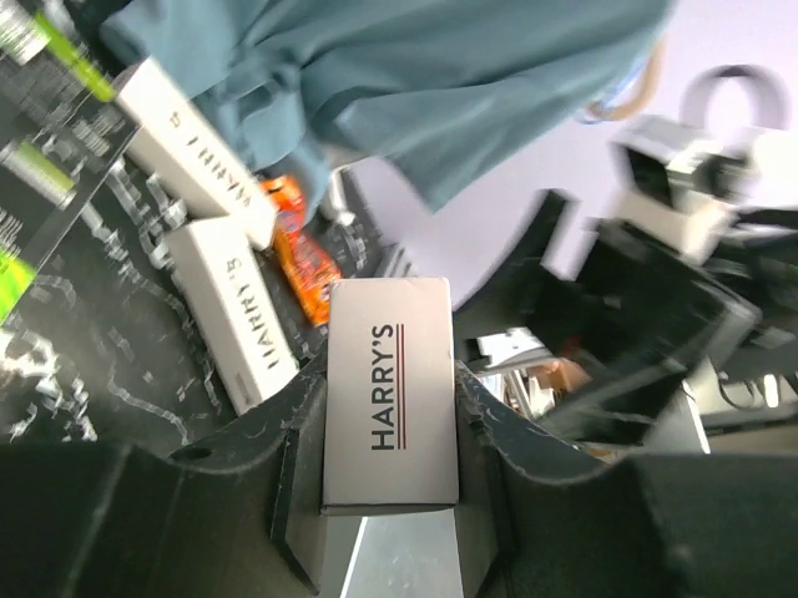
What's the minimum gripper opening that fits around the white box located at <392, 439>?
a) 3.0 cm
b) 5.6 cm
a
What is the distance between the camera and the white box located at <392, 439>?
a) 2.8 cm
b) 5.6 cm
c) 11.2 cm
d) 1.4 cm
c
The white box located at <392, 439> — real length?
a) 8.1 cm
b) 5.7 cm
b
